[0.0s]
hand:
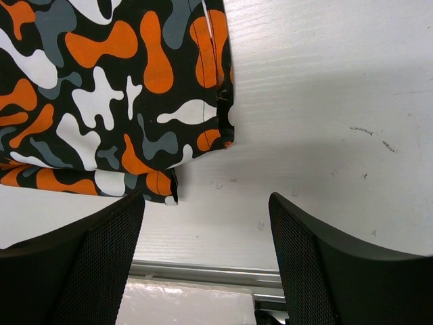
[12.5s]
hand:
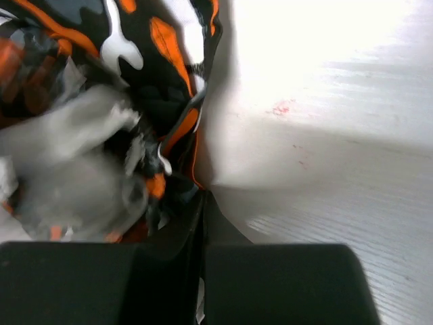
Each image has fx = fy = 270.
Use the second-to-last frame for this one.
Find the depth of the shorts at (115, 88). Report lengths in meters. 0.202 m.
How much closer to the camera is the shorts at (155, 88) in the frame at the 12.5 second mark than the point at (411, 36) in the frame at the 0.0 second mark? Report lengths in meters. 0.043 m.
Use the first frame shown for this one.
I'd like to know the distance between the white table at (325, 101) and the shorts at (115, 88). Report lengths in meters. 0.153 m.
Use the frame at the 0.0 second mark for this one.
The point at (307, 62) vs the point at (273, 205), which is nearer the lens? The point at (273, 205).
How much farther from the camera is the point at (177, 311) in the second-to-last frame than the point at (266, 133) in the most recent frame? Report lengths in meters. 0.236 m.
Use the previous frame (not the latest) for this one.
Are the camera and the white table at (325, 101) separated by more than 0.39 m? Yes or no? No.
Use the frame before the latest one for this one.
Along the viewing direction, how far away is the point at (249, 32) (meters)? 0.165 m.
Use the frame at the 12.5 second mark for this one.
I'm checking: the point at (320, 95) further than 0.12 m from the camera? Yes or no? No.
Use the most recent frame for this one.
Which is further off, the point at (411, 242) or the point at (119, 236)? The point at (119, 236).
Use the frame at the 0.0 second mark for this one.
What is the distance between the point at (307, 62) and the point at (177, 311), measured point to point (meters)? 0.318 m.
